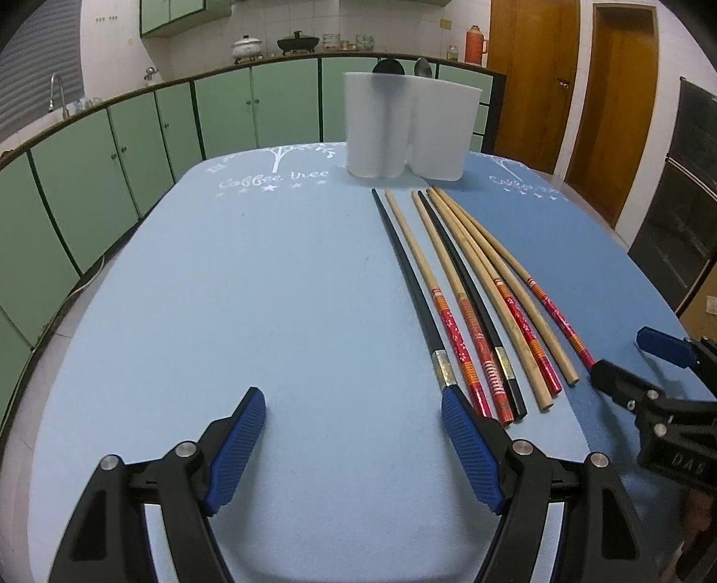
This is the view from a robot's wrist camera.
Give me the depth of pixel x=211, y=146. Use inches.
70.8 in.
Tell me the distance from the viewpoint to pixel x=290, y=492. Use inches.
3.6 in.
What's the distance from my viewpoint to pixel x=554, y=152? Use inches.
81.7 in.
What's the range from the camera to pixel x=540, y=359? Use inches.
5.4 in.
How far is pixel x=540, y=359 to pixel x=290, y=492? Use inches.
5.6 in.
Looking from the camera, how much further away is pixel x=401, y=222 than pixel x=374, y=533? Use inches.
6.1 in.
Find the real distance, not the image one, between pixel x=211, y=146 and pixel x=401, y=222. Use inches.
86.5 in.
